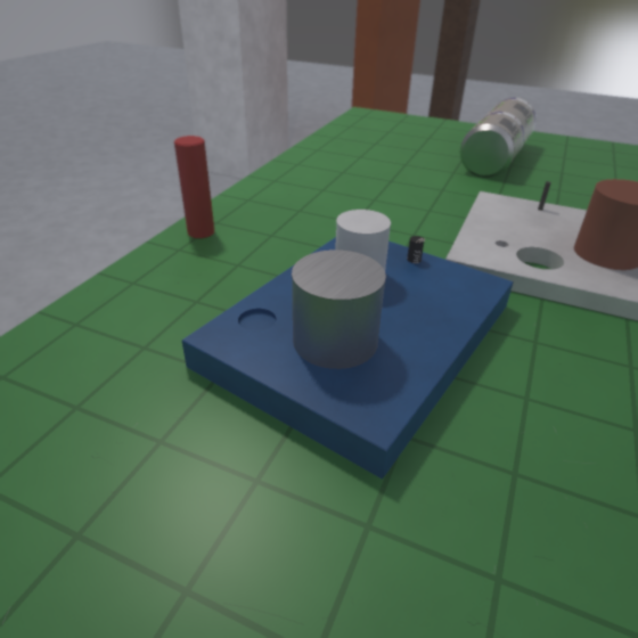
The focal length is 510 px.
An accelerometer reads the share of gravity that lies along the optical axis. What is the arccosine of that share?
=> 53°
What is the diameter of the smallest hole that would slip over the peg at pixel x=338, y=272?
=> 4.6 cm
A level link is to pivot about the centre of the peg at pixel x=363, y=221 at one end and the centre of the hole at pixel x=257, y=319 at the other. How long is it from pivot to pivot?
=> 7.9 cm
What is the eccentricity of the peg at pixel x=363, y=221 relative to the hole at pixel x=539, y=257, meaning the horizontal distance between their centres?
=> 13.9 cm
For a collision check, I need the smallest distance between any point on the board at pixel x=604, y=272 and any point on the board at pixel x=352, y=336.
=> 1.2 cm
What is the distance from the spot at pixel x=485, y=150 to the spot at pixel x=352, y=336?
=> 34.8 cm
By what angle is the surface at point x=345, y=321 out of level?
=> 90°
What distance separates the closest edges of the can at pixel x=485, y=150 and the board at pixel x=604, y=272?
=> 6.6 cm
